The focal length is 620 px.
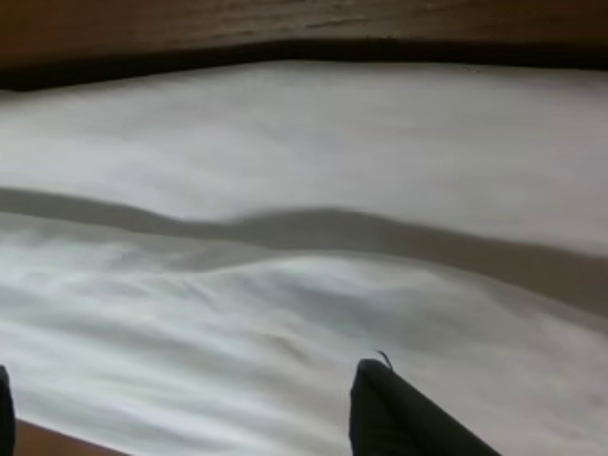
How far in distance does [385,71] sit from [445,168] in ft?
0.103

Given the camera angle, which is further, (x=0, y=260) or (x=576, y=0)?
(x=0, y=260)

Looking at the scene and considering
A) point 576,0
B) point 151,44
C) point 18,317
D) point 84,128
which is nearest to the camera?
point 576,0

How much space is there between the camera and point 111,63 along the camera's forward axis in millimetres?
184

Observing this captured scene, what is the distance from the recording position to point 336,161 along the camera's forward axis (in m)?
0.183

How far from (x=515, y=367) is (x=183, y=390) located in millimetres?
128

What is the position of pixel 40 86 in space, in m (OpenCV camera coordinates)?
(-0.088, -0.048, 0.195)

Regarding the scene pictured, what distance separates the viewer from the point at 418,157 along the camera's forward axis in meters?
0.177

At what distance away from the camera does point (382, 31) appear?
6.34 inches

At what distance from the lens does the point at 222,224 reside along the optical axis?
0.680 ft

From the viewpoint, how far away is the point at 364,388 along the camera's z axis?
0.309ft

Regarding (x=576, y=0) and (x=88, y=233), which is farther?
(x=88, y=233)

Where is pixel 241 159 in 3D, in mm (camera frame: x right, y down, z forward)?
(-20, -21, 190)

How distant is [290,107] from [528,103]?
0.060 meters

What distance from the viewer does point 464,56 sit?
16.1 centimetres

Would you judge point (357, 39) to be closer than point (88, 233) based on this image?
Yes

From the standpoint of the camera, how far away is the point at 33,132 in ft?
0.673

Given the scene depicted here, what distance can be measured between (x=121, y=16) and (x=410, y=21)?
8.2 cm

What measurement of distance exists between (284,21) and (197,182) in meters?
0.061

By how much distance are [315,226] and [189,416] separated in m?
0.121

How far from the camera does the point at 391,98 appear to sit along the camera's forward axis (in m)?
0.170

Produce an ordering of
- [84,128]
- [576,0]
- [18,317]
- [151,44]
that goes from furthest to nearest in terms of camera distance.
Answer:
[18,317] > [84,128] > [151,44] > [576,0]

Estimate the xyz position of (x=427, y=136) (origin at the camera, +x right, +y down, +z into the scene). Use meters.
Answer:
(0.032, -0.025, 0.173)
